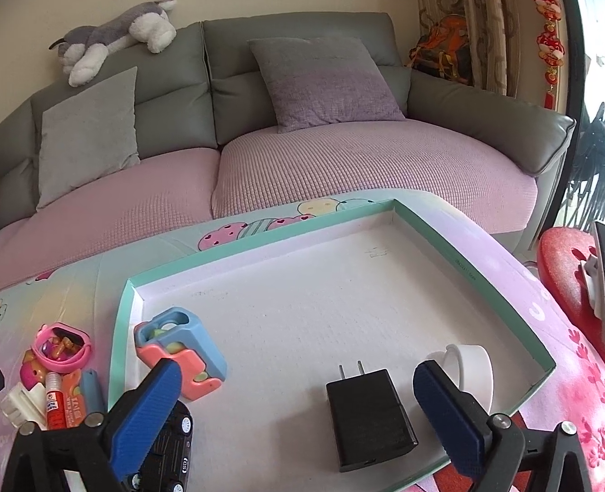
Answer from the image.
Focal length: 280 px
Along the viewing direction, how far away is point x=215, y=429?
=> 0.146 m
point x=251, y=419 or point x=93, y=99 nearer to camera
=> point x=251, y=419
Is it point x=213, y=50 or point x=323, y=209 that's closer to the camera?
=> point x=323, y=209
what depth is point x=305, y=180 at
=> 0.458 m
